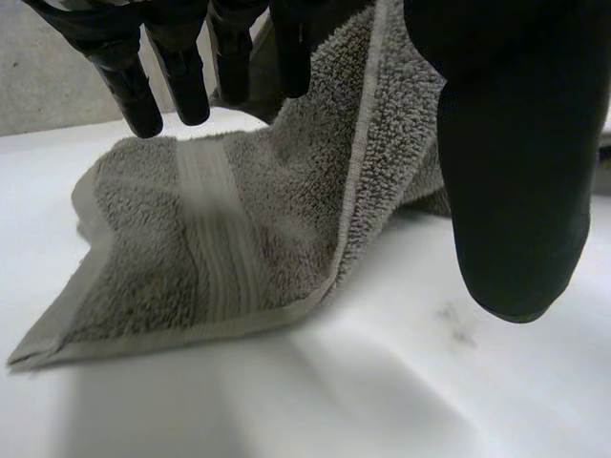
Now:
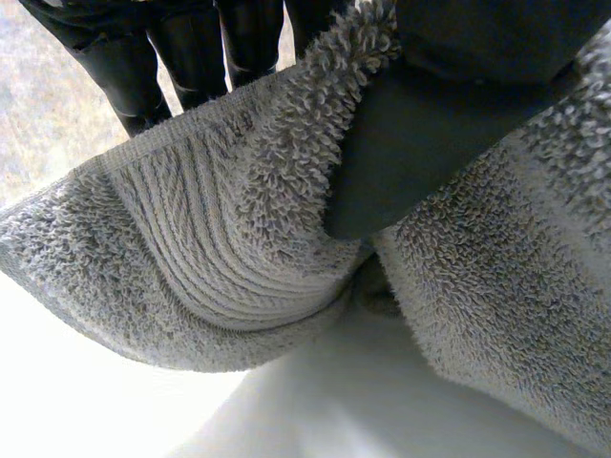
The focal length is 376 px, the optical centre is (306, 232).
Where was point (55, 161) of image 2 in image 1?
out of view
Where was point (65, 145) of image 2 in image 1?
out of view
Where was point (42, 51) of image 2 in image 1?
out of view
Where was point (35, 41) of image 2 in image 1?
out of view
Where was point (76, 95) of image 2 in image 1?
out of view
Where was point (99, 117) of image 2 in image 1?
out of view
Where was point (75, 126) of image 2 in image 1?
out of view
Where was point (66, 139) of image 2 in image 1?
out of view
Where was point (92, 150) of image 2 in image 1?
out of view
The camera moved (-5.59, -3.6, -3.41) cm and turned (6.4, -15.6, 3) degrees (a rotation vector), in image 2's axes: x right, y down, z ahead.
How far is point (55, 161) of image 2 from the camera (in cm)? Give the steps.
Same point in image 1: out of view, so can't triangulate
Depth ≈ 65.0 cm
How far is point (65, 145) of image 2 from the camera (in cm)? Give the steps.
Same point in image 1: out of view, so can't triangulate
Depth ≈ 64.7 cm
